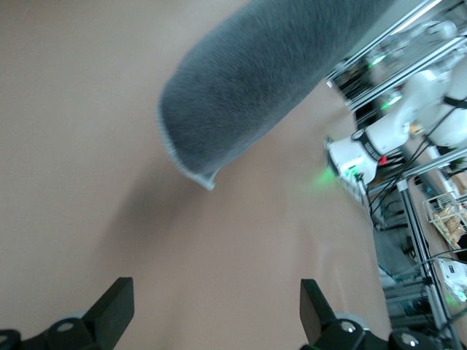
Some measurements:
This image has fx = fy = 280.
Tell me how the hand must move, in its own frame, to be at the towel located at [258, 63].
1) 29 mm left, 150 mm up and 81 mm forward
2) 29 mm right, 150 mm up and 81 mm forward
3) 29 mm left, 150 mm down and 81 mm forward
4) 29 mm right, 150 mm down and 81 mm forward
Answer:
2) 29 mm right, 150 mm up and 81 mm forward
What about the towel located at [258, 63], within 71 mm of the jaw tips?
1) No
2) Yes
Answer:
1) No
